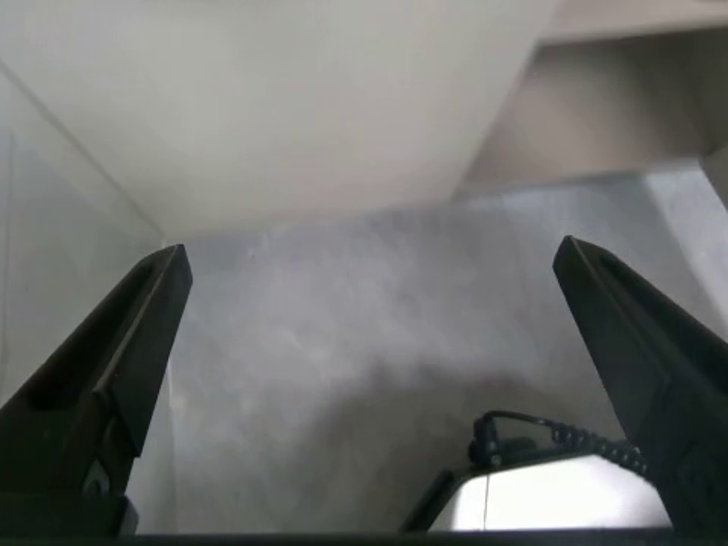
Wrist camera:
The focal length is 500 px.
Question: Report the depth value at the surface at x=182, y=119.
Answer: Roughly 392 mm.

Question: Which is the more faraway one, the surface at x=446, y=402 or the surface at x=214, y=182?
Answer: The surface at x=446, y=402 is further.

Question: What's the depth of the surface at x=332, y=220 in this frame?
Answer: Estimated at 795 mm.

